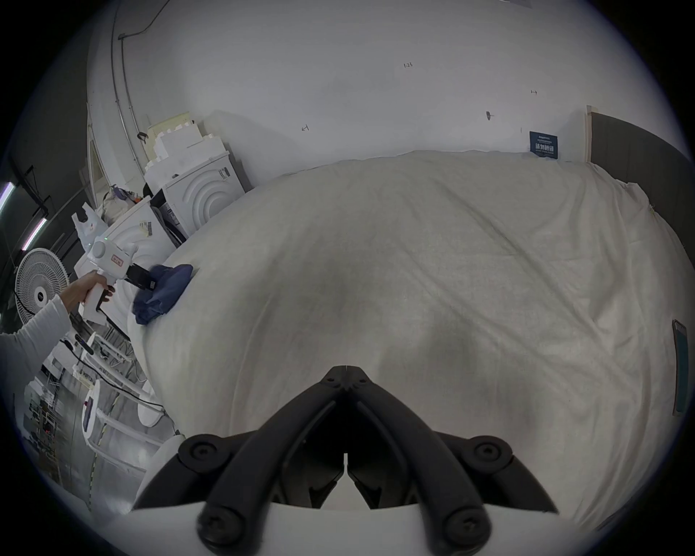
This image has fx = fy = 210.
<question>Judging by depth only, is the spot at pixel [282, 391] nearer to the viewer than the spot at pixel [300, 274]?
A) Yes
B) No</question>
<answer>A) Yes</answer>
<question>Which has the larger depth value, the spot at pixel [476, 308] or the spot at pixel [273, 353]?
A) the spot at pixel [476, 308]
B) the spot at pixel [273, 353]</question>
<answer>B) the spot at pixel [273, 353]</answer>
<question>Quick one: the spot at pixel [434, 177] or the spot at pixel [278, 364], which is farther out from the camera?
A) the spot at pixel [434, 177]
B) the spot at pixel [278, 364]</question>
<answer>A) the spot at pixel [434, 177]</answer>
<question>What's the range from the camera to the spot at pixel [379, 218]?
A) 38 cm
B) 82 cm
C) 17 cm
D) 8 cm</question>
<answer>A) 38 cm</answer>
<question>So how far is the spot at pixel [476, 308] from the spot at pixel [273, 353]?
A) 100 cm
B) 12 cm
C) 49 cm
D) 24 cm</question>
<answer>D) 24 cm</answer>
